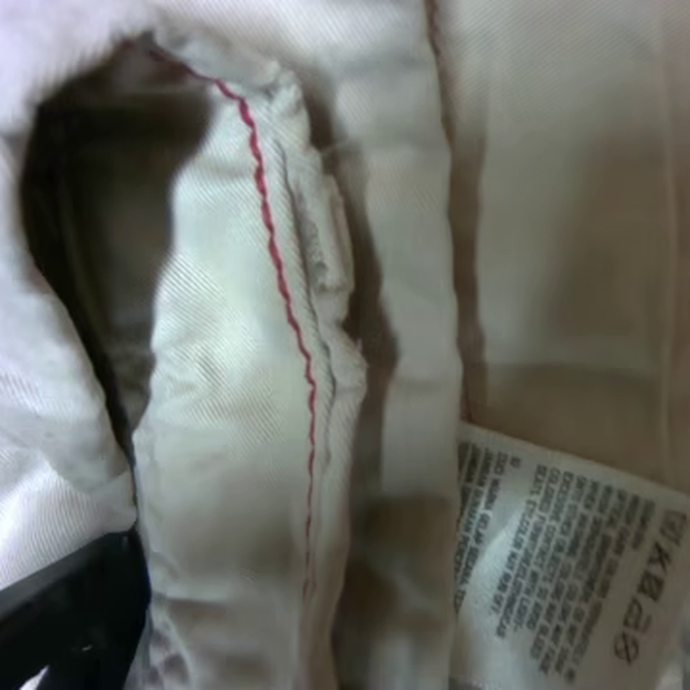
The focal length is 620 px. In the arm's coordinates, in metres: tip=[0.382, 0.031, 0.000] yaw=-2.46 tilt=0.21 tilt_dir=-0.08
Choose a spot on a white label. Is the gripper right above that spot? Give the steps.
White label: at (583, 539)
Going straight down, the gripper lands at: (434, 570)
Error right in the image ~ 0.021 m
Error up in the image ~ 0.010 m
Image right, in the arm's axes = (cos(yaw), sin(yaw)) = (cos(-2.46), sin(-2.46)) = (-0.777, -0.630)
Image up, in the arm's axes = (-sin(yaw), cos(yaw)) = (0.630, -0.777)
Move = error right * image right + error up * image up = 0.021 * (-0.777, -0.630) + 0.010 * (0.630, -0.777) = (-0.010, -0.021) m
New position = tip + move = (0.382, 0.031) + (-0.010, -0.021) = (0.372, 0.010) m
Length of the move = sqrt((-0.010)**2 + (-0.021)**2) = 0.023 m
Lined up (within 0.02 m)? 0.023 >= 0.02, so no
